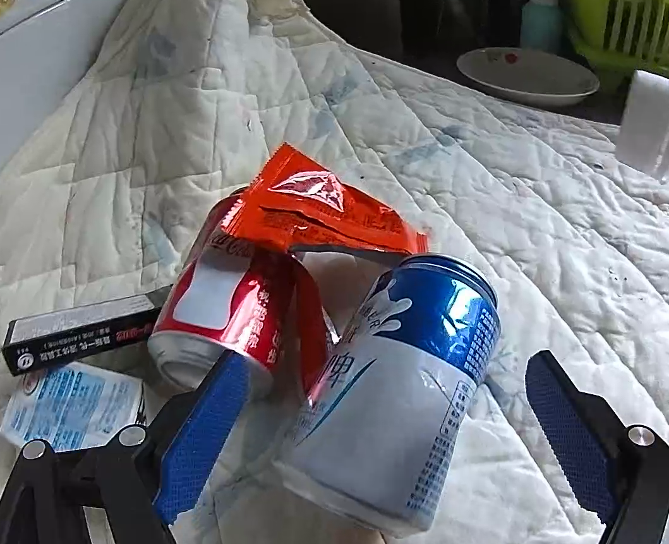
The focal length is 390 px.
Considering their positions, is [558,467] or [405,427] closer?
[405,427]

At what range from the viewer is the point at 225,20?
252mm

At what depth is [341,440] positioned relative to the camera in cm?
11.5

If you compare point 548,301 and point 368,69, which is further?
point 368,69

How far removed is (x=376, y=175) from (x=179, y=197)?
15.9cm

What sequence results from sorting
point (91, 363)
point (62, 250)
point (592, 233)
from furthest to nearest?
point (62, 250) → point (592, 233) → point (91, 363)

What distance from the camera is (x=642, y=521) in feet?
0.13

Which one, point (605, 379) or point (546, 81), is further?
point (546, 81)

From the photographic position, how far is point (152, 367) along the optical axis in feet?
0.68

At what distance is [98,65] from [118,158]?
0.09 metres

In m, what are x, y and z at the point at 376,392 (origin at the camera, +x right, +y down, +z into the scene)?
(0.013, 0.040, 0.124)

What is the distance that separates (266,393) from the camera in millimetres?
187

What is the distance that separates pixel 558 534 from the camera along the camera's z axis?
0.12m

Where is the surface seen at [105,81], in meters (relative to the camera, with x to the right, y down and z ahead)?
(-0.203, -0.155, 0.263)

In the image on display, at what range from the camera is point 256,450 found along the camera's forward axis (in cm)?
18.1

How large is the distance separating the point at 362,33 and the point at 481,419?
0.58 metres

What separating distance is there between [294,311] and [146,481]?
0.438ft

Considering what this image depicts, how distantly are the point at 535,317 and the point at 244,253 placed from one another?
162 mm

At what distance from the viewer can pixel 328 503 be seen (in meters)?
0.11

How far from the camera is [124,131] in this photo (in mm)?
271

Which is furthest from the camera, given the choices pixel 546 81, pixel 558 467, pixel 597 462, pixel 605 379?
pixel 546 81

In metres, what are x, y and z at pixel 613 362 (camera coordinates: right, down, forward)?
(0.150, 0.053, 0.170)

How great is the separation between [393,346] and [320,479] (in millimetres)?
53
